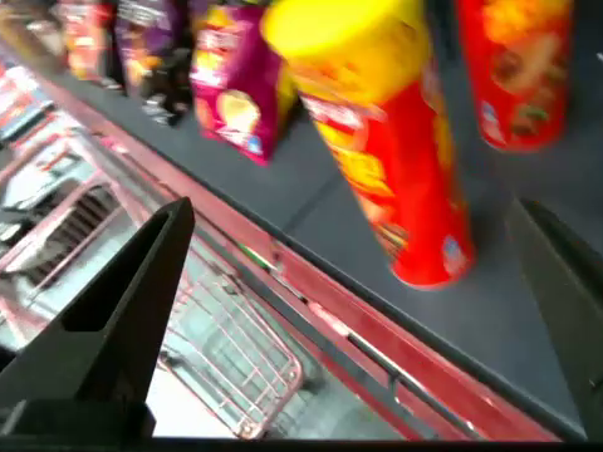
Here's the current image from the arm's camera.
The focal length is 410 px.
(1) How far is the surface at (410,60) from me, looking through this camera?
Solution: about 17.7 centimeters
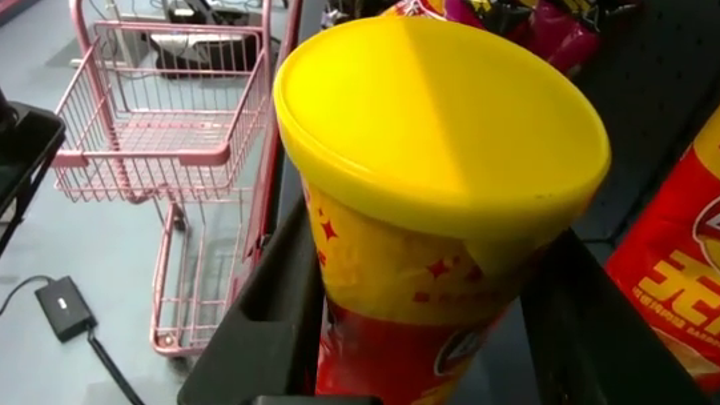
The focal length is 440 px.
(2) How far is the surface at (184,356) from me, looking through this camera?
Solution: about 118.2 centimeters
